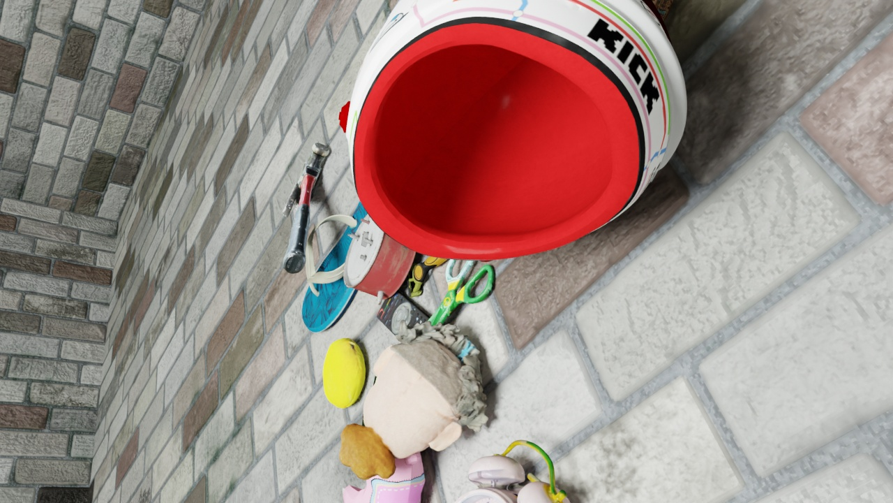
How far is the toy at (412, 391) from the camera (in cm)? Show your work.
Edges: (455, 326), (358, 477)
True size: about 17.9 cm
Apparent size = sqrt((455 - 358)^2 + (477 - 326)^2) = 179 px
Focal length: about 640 px
Distance from the camera = focal length * true size / apparent size = 640 * 17.9 / 179 = 64.0 cm
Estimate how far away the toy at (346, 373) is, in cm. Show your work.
Edges: (344, 338), (344, 408)
True size: about 9.5 cm
Apparent size = 408 - 338 = 70 px
Distance from the camera = focal length * true size / apparent size = 640 * 9.5 / 70 = 86.9 cm
